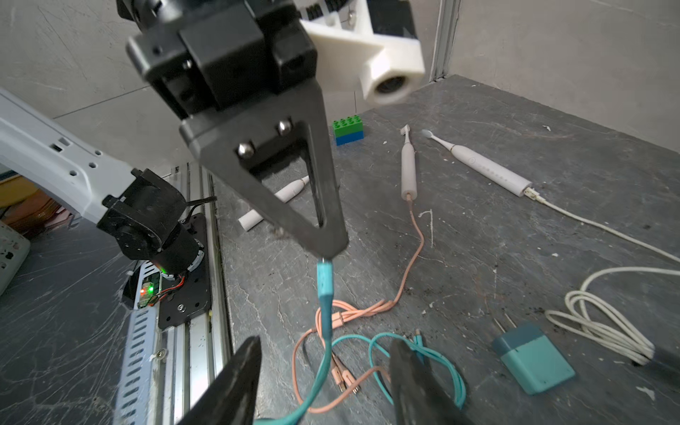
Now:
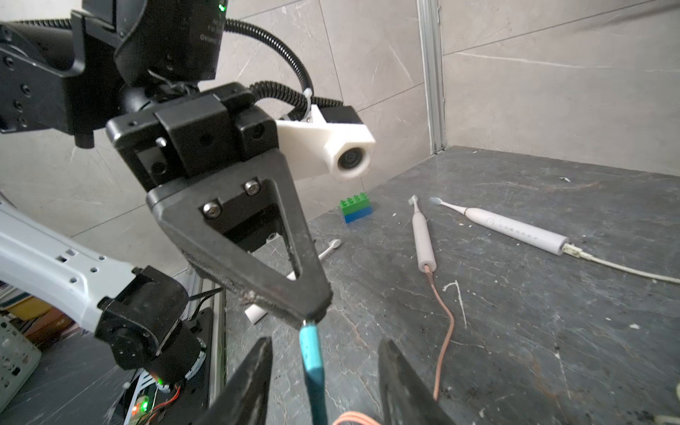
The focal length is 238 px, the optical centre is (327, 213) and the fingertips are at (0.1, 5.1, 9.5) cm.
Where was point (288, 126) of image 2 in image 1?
[325, 35]
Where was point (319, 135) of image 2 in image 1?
[361, 50]
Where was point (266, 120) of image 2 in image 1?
[307, 51]
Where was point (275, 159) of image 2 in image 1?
[310, 95]
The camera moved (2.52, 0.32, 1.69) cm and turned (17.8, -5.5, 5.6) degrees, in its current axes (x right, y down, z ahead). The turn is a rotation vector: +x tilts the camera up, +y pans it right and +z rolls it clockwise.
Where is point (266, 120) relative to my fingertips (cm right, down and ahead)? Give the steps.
In image 1: (307, 51)
Lens distortion: small
Corrected for the turn = (307, 51) rotated by (-17.8, 5.5, -5.6) degrees = (321, 144)
Shift in x = 321 - 266 = 55 px
Pixels from centre = 321 - 327 = -6 px
Depth = (focal length * move right - pixels from centre * move ahead) / shift = (238 * 2.52 - (-6) * 1.69) / 55 = (599.76 - (-10.14)) / 55 = 609.9 / 55 = 11.1 cm
Right of the camera ~ -2.9 cm
Down from the camera ~ -4.0 cm
Offset = (right, down, depth) - fingertips = (-2.9, -4.0, 11.1) - (0.1, 5.1, 9.5) = (-3.0, -9.1, 1.6) cm
Would closing now pinch that exact spot? no
